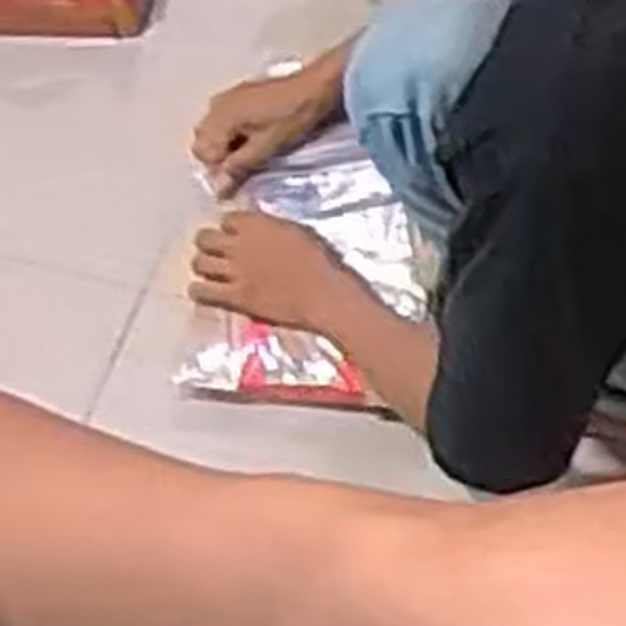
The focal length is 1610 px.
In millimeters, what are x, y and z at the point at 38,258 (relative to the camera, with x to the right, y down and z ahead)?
(-231, -47, 1379)

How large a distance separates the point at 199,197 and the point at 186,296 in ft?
0.327

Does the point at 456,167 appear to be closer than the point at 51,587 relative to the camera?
No

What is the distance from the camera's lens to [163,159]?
1.369m

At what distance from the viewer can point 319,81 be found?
1.340 metres

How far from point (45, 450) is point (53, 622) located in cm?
5.3

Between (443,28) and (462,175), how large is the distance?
83 millimetres

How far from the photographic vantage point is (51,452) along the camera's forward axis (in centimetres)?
44.0

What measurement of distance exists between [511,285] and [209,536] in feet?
1.832

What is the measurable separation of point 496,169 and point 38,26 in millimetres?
731

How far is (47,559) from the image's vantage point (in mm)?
410

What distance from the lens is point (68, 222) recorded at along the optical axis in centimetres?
138.9

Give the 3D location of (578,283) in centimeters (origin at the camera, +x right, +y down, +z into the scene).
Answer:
(15.1, -1.7, 90.8)

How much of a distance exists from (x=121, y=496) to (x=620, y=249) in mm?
541

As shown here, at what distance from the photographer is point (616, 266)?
89.9 cm

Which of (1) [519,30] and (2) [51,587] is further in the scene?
(1) [519,30]

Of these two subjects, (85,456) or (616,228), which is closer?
(85,456)

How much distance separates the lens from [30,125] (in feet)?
4.736

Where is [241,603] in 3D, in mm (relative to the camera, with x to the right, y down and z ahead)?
(-15, 64, 356)

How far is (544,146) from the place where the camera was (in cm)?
85.3

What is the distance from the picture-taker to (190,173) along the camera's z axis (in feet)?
4.453
